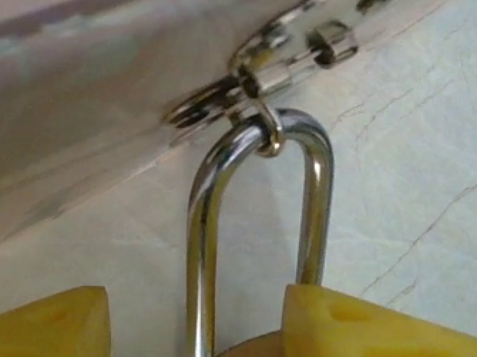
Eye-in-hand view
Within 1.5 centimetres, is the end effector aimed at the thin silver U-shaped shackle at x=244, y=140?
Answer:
No.
